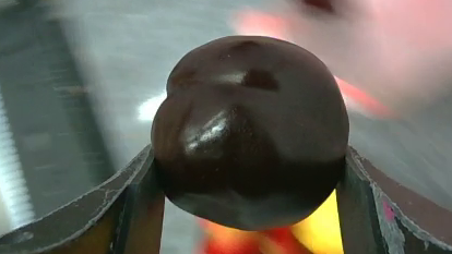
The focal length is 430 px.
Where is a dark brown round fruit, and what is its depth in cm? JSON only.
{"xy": [249, 128], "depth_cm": 11.6}
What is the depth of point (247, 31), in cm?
47.9
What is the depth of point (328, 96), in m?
0.129
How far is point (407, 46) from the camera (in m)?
0.432
